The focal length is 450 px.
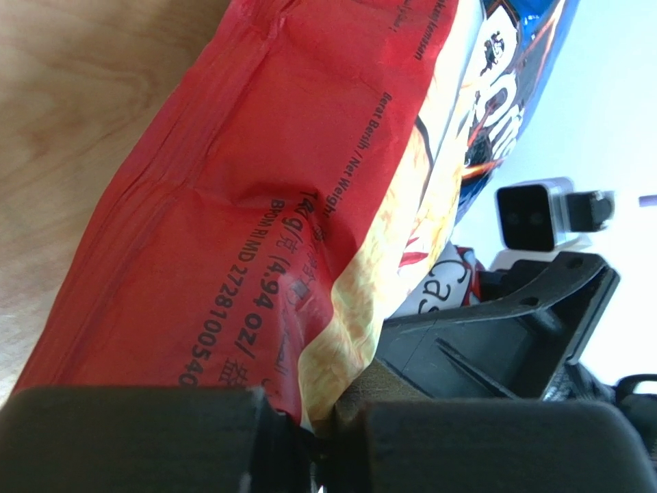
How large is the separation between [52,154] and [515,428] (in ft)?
0.333

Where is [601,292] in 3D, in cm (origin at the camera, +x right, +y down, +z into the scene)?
(12.5, 2.1, 20.4)

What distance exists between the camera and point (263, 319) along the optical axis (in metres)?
0.069

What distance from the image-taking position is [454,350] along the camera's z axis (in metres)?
0.183

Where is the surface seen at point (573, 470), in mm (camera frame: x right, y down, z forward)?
(17, 15, 31)

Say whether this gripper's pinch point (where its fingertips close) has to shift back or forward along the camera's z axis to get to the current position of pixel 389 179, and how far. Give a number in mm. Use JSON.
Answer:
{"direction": "back", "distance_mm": 59}

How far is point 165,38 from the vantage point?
106mm

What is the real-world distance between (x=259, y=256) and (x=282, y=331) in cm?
1.3

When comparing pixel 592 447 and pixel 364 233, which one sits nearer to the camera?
pixel 592 447

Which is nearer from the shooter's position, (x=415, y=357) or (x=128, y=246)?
(x=128, y=246)

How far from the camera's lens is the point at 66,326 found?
7.2 centimetres

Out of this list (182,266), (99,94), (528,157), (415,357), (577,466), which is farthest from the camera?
(528,157)

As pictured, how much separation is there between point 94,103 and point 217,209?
45 millimetres

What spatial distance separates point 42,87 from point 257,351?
0.069m

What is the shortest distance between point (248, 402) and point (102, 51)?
3.59 inches

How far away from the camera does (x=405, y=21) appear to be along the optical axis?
3.74 inches

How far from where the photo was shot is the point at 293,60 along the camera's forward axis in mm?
90

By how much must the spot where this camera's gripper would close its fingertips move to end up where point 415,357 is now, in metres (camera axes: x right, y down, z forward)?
(0.039, 0.024, 0.032)

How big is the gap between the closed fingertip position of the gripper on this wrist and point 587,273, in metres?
0.131

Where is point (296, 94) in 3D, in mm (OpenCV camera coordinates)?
(-6, -30, 88)

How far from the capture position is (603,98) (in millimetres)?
498

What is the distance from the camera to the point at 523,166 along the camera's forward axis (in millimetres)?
566

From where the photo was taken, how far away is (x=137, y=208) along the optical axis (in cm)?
8.1

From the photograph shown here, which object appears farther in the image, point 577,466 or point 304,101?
point 304,101

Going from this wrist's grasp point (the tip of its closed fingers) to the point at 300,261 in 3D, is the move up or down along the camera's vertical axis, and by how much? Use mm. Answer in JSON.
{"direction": "up", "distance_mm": 18}

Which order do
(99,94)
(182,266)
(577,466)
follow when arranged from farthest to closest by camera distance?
(99,94) > (182,266) > (577,466)

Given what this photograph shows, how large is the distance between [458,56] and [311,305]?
0.223 feet
